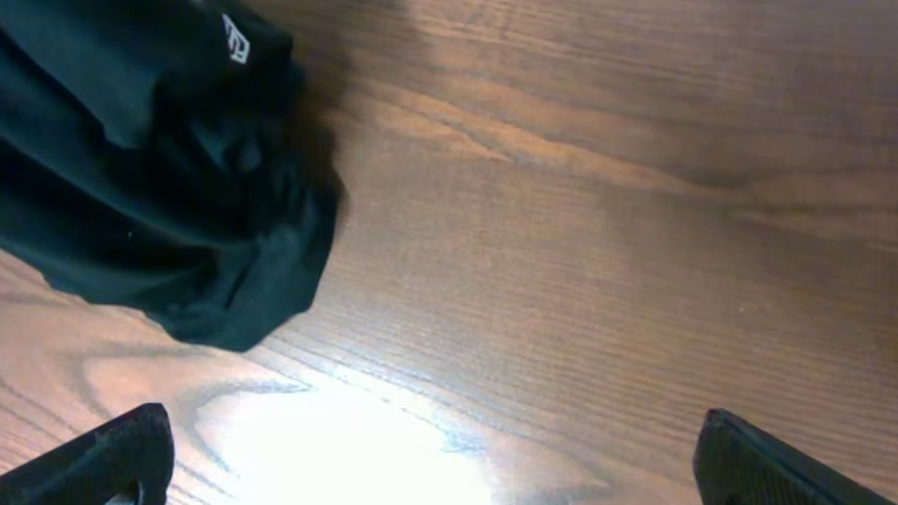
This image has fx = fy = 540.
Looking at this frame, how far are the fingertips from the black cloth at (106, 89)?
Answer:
195 mm.
